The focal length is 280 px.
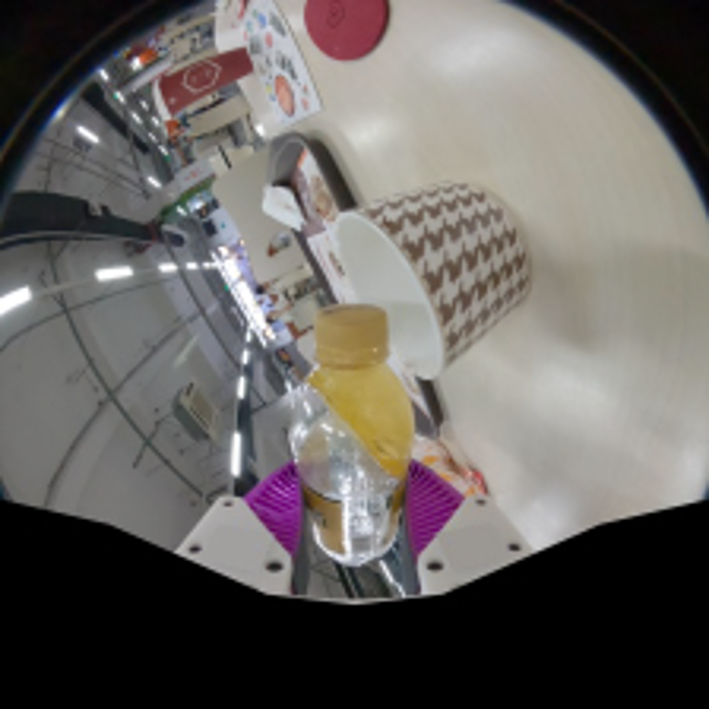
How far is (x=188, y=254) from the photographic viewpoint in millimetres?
6069

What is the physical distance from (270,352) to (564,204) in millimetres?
7908

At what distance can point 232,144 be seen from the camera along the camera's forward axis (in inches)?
156.73

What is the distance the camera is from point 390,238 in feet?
0.255

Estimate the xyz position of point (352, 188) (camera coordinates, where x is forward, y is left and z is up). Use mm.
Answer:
(203, 3, 138)

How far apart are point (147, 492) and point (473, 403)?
13.518ft

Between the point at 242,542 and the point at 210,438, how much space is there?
4.569 meters

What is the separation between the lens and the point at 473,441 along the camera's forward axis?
266mm

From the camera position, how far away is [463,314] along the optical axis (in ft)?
0.280

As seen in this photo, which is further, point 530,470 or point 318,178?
point 318,178

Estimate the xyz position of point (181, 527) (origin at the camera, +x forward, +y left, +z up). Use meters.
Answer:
(2.728, 2.505, -2.502)

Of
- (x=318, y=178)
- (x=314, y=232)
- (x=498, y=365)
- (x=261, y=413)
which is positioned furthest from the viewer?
(x=261, y=413)

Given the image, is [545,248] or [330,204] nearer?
[545,248]

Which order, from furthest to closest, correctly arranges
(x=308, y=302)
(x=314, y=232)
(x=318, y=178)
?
(x=308, y=302) > (x=314, y=232) > (x=318, y=178)

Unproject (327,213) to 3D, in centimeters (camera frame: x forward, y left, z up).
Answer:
(26.9, 3.1, 14.9)

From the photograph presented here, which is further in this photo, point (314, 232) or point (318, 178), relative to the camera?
point (314, 232)

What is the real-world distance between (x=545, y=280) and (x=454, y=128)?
75 mm

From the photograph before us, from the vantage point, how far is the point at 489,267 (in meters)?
0.086

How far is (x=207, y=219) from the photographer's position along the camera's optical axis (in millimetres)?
5809

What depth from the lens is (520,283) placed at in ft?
0.317

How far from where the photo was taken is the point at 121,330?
331.7 centimetres

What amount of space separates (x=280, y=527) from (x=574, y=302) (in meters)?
0.139

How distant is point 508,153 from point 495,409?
176 mm
